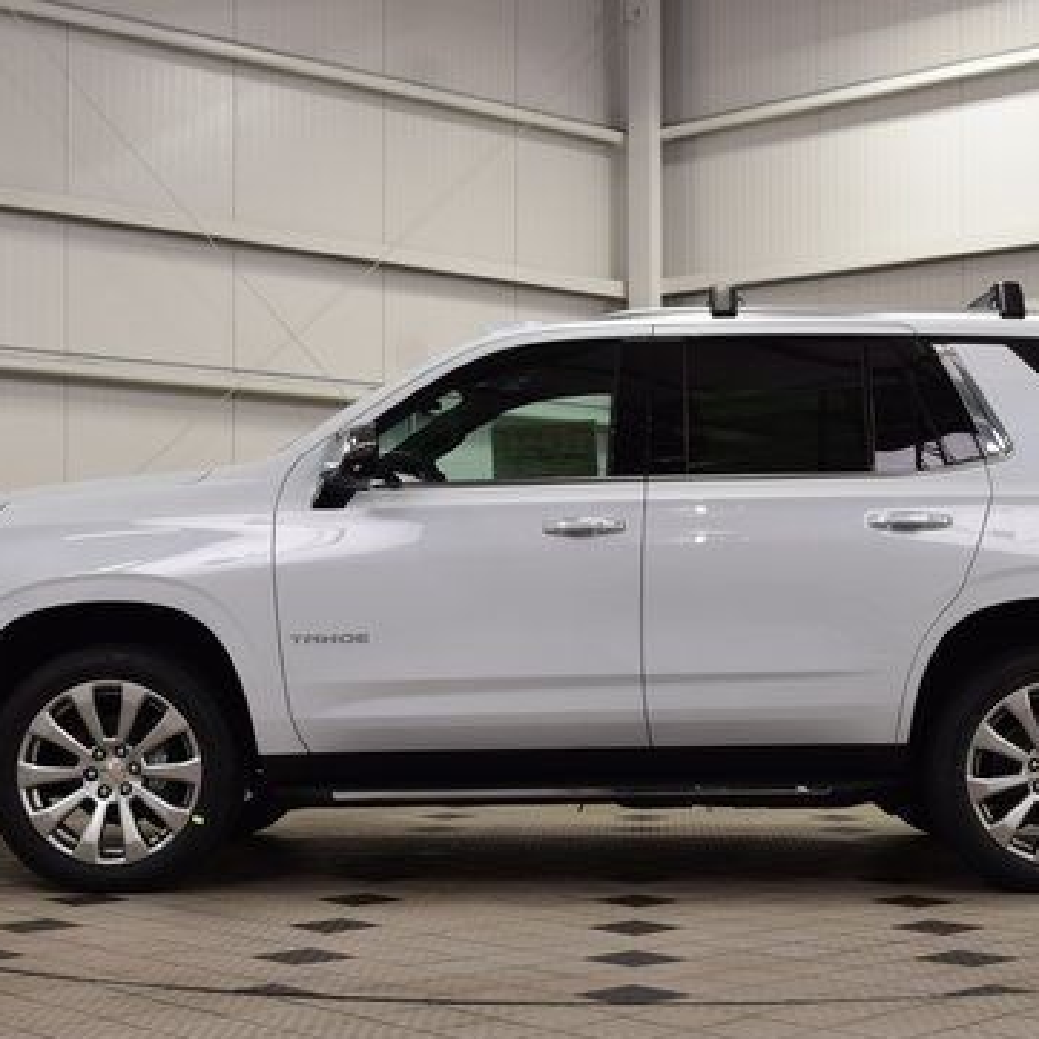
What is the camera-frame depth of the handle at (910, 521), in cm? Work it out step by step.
Edge pixels: (867, 521), (953, 521)
Real size across the view ~ 27.9 cm
Size in pixels = 953 - 867 = 86 px
Focal length ~ 2190 px
Depth = focal length * real size / size in pixels = 2190 * 27.9 / 86 = 710.5 cm
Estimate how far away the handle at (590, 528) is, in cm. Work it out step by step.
Edge pixels: (543, 530), (627, 524)
Real size across the view ~ 27.3 cm
Size in pixels = sqrt((627 - 543)**2 + (530 - 524)**2) = 84 px
Depth = focal length * real size / size in pixels = 2190 * 27.3 / 84 = 711.8 cm
